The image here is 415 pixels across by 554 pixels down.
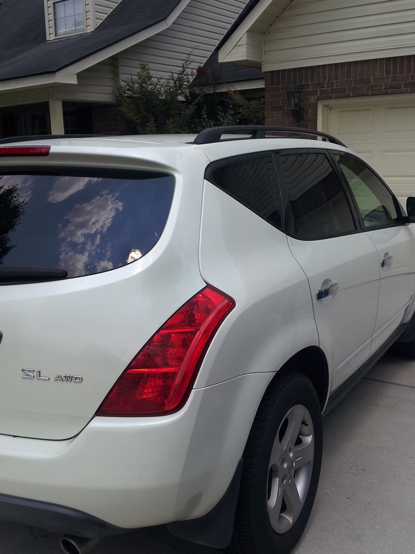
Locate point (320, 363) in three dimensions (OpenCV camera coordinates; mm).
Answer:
(557, 423, 3094)

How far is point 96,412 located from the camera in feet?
6.87

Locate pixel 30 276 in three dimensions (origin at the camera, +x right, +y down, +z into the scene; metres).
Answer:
(-0.63, 0.00, 2.23)

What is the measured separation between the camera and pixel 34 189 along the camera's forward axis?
2.46 m

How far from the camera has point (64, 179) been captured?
7.95 ft

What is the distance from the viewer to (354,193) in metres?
4.00

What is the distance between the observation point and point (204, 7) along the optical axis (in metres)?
14.9

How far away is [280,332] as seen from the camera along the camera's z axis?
259 cm

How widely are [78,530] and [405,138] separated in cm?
794

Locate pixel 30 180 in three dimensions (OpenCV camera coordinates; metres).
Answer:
(-0.70, -0.38, 2.48)

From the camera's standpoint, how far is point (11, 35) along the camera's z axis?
1552cm

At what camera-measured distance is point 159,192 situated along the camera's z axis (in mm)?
2335

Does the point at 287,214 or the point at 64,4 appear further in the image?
the point at 64,4

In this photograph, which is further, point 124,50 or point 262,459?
point 124,50

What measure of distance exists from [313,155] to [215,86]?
10.5 metres

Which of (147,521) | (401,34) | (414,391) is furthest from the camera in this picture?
(401,34)

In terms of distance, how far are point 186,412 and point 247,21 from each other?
8.46 metres

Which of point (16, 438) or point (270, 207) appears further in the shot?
point (270, 207)

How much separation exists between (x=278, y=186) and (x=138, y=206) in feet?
3.12

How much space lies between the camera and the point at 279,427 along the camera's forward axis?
2.60 meters

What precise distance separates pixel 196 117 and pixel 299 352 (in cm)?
1144

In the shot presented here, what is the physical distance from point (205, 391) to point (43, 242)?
2.64 feet

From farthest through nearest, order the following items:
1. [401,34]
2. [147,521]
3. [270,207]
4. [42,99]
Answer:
[42,99], [401,34], [270,207], [147,521]
